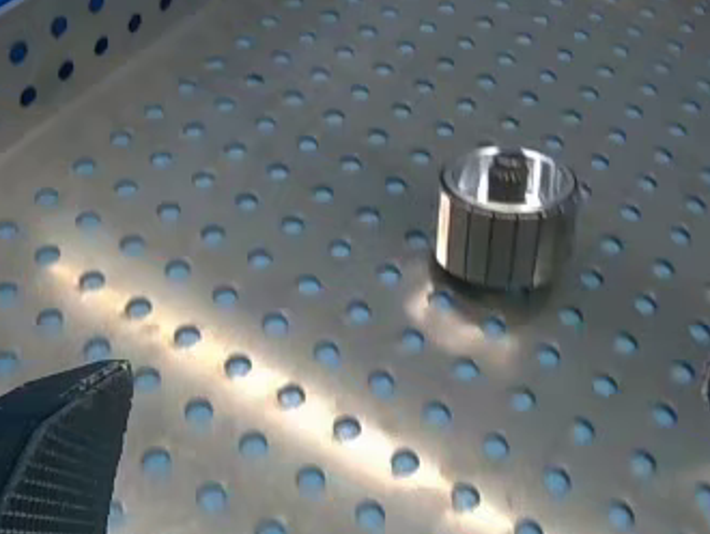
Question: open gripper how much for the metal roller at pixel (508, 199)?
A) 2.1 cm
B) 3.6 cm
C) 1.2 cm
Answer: B

